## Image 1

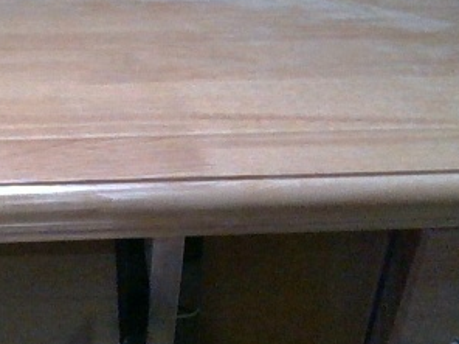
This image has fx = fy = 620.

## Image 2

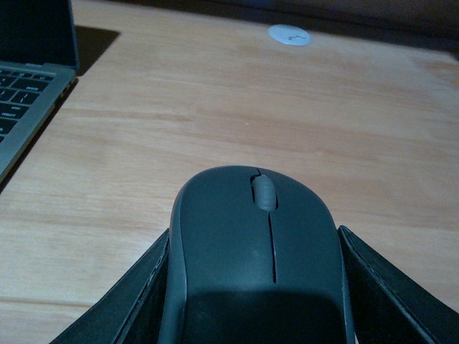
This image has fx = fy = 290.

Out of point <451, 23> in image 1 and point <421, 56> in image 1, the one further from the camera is point <451, 23> in image 1.
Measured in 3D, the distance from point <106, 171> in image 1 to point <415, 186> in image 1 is 4.8 inches.
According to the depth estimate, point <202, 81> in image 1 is 13.9 inches from the camera.
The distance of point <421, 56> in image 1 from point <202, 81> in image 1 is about 5.9 inches.
